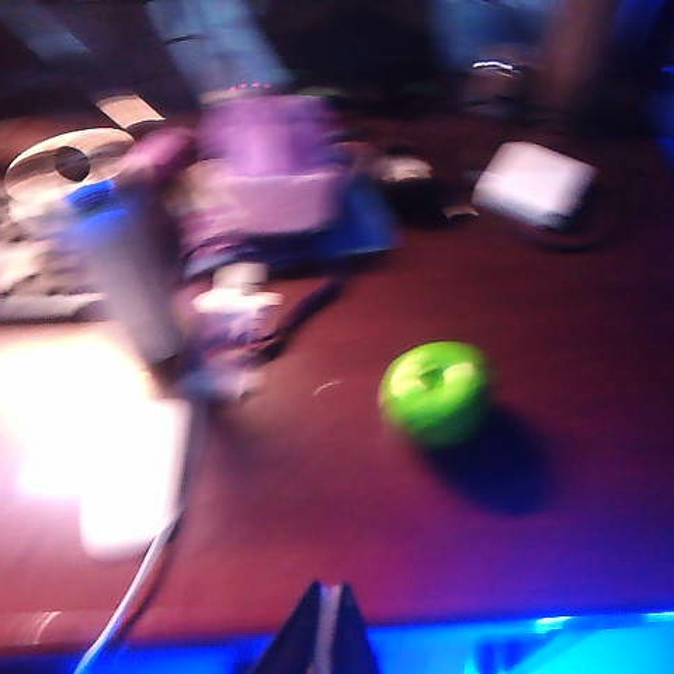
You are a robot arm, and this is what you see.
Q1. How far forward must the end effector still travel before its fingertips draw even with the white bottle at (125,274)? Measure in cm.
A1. Around 37 centimetres.

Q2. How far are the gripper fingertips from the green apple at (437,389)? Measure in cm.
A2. Around 38 centimetres.

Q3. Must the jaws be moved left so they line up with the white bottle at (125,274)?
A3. Yes.

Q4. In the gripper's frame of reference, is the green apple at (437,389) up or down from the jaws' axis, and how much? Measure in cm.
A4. Down 18 centimetres.

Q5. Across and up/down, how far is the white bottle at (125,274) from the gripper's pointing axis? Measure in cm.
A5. Left 19 centimetres; down 11 centimetres.

